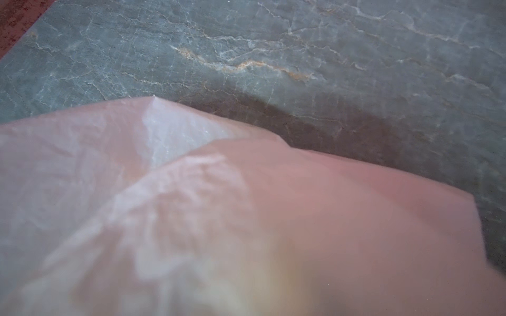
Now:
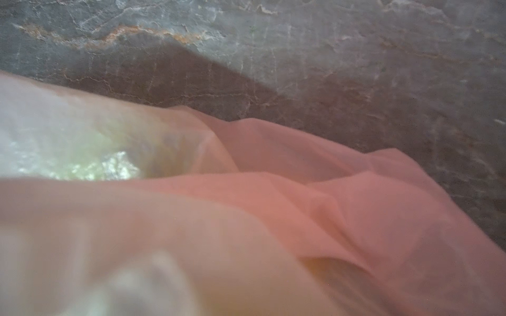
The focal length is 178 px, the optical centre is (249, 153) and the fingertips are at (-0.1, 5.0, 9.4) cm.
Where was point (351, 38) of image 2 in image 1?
[420, 95]
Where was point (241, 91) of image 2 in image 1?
[335, 118]
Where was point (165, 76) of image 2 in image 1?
[279, 99]
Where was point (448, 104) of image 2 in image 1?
[492, 153]
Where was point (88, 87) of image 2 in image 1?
[221, 97]
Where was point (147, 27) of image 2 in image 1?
[269, 63]
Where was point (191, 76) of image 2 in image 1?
[298, 102]
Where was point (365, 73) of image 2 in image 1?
[429, 121]
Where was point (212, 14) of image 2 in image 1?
[318, 63]
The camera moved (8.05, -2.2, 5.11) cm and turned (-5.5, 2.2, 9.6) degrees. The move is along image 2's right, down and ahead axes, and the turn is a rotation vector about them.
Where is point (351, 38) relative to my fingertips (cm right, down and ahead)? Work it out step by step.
In image 1: (420, 95)
Lens distortion: small
Corrected for the turn = (420, 95) rotated by (5.5, -2.2, -9.6) degrees = (401, 50)
Parallax in x = 401 - 351 = 50 px
Pixels from centre = 401 - 249 = 152 px
Depth = (focal length * move right - pixels from centre * move ahead) / parallax = (178 * 8.05 - 152 * 5.11) / 50 = (1432.9 - 776.72) / 50 = 656.18 / 50 = 13.1 cm
Right of the camera: about 7.5 cm
Down from the camera: about -8.0 cm
From the fingertips = (right, down, depth) - fingertips = (7.5, -8.0, 13.1) - (-0.1, 5.0, 9.4) = (7.6, -13.0, 3.7) cm
Is that point where the fingertips would close? no
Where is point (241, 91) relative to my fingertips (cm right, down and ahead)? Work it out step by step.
In image 1: (335, 118)
Lens distortion: small
Corrected for the turn = (335, 118) rotated by (5.5, -2.2, -9.6) degrees = (320, 87)
Parallax in x = 320 - 241 = 79 px
Pixels from centre = 320 - 249 = 71 px
Depth = (focal length * move right - pixels from centre * move ahead) / parallax = (178 * 8.05 - 71 * 5.11) / 79 = (1432.9 - 362.81) / 79 = 1070.09 / 79 = 13.5 cm
Right of the camera: about -0.6 cm
Down from the camera: about -4.4 cm
From the fingertips = (right, down, depth) - fingertips = (-0.6, -4.4, 13.5) - (-0.1, 5.0, 9.4) = (-0.5, -9.4, 4.1) cm
Is that point where the fingertips would close? no
